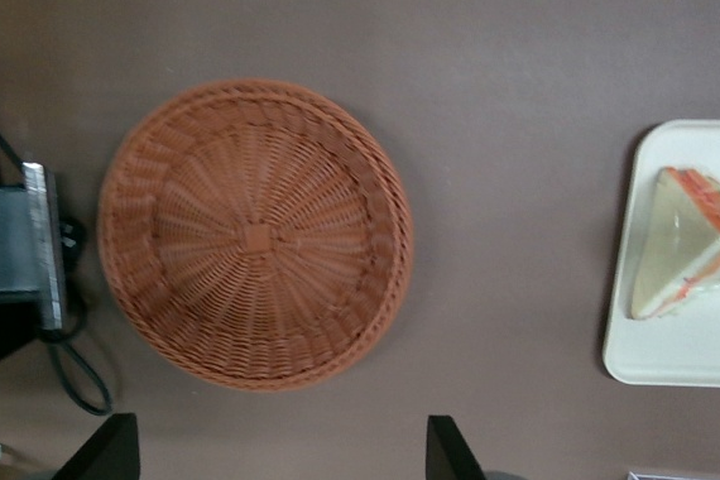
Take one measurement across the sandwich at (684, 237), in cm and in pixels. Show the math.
Physical size ≈ 13.2 cm
Opposite edges: (674, 309), (695, 169)
Size in the image = √((695 - 674)² + (309 - 169)²) = 142 px
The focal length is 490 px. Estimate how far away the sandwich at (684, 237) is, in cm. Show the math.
Distance from the camera = focal length · physical size / size in the image = 490 · 13.2 / 142 = 45.5 cm
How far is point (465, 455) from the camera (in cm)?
12.1
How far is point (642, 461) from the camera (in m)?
0.542
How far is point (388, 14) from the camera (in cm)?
44.6
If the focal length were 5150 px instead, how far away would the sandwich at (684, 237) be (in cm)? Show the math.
Distance from the camera = focal length · physical size / size in the image = 5150 · 13.2 / 142 = 478.7 cm
